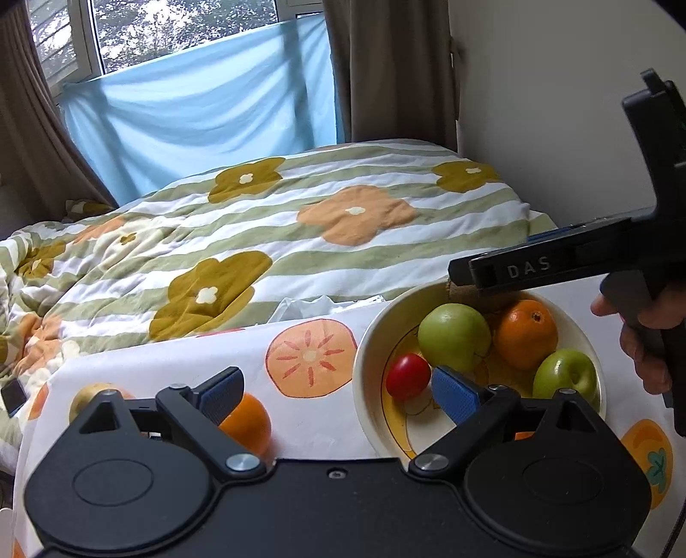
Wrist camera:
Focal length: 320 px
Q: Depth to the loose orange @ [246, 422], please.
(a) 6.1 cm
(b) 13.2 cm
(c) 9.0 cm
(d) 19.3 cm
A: d
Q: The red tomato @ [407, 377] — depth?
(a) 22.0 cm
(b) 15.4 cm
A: a
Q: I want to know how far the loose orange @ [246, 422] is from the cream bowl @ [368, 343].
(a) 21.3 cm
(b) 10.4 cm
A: b
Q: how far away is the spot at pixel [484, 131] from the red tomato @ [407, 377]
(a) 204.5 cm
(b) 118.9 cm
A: b
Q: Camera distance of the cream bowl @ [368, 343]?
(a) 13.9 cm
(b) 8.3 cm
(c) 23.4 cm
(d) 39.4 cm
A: c
